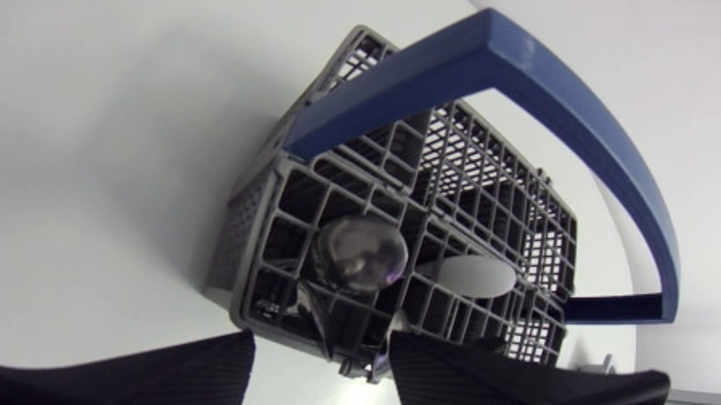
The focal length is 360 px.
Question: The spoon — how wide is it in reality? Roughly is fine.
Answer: 3 centimeters

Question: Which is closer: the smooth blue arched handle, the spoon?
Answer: the smooth blue arched handle

